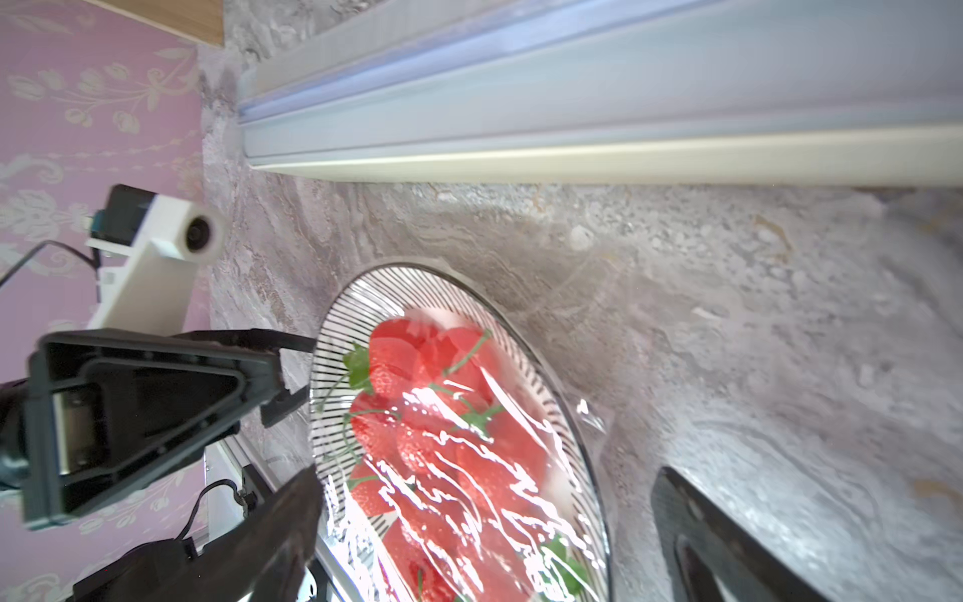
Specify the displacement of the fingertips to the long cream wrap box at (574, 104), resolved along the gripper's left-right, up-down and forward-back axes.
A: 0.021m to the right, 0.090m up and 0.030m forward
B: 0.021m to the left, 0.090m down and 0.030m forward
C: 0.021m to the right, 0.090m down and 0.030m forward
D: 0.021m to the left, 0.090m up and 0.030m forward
A

